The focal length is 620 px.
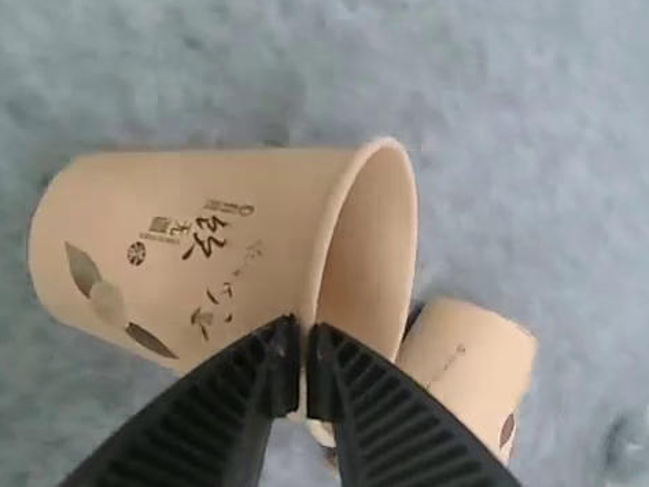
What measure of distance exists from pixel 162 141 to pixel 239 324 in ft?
0.303

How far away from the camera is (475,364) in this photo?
0.862 feet

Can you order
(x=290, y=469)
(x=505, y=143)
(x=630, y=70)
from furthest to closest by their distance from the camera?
1. (x=630, y=70)
2. (x=505, y=143)
3. (x=290, y=469)

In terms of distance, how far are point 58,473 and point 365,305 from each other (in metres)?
0.116

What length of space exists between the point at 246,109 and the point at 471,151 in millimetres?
125

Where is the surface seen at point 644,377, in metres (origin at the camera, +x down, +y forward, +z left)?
(0.105, 0.479, -0.250)

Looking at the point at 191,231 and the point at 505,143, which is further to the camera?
the point at 505,143

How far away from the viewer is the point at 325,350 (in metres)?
0.116

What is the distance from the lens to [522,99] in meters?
0.312

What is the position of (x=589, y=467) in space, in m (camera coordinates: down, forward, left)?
(0.164, 0.451, -0.195)

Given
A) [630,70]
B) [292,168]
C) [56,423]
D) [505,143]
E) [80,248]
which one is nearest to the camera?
[292,168]

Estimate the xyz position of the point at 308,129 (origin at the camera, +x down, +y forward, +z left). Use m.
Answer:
(-0.044, 0.239, 0.006)

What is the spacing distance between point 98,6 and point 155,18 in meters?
0.018

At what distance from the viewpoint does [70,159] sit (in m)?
0.191

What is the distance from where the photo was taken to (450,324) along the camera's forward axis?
0.274m

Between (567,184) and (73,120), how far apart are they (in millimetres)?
272

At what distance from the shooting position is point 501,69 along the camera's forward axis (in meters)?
0.298

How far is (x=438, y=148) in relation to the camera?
0.283 m

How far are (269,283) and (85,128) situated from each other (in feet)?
0.310

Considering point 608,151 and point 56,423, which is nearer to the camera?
point 56,423

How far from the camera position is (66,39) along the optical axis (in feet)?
0.604

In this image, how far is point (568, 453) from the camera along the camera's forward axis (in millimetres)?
425

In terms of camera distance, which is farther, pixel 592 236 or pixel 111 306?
pixel 592 236
